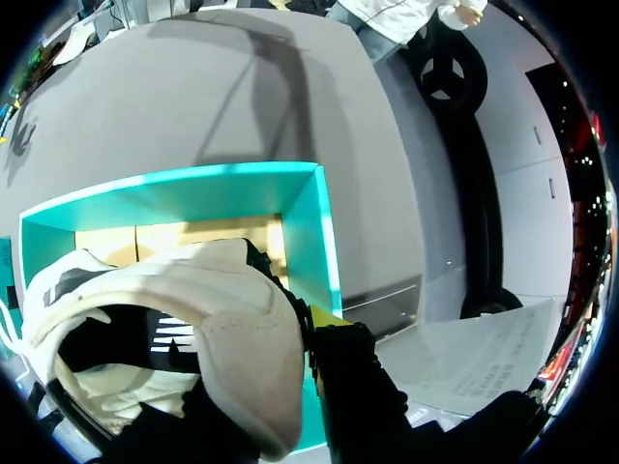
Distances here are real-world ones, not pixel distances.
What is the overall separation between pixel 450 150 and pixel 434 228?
99.5cm

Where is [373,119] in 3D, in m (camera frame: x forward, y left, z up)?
(0.365, -0.149, 0.235)

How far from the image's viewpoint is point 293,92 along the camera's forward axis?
0.314 meters

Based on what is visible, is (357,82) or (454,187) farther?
(454,187)

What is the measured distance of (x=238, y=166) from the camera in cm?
13.8

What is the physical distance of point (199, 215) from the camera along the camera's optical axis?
22.5cm

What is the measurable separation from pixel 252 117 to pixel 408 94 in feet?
6.942

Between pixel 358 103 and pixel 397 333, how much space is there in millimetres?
474

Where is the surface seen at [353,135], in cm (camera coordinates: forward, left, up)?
(34.2, -9.4, 17.7)

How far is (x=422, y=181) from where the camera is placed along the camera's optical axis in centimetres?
143.1

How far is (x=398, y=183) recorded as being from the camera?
36.5 centimetres

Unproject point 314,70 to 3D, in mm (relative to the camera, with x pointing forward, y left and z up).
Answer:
(334, -25, 341)

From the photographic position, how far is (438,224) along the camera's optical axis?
1.461 m

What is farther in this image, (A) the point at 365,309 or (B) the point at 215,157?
(A) the point at 365,309

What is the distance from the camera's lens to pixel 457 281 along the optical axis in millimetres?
1527

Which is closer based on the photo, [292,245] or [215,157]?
[292,245]

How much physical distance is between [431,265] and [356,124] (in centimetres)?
150.9

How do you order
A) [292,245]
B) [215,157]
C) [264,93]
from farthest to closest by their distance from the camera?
[264,93] → [215,157] → [292,245]

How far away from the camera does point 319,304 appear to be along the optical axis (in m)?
0.175

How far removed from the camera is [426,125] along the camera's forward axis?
155.6 cm

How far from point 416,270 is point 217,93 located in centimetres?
49.9

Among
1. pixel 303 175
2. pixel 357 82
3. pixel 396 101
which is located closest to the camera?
pixel 303 175

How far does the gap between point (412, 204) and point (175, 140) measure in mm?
444
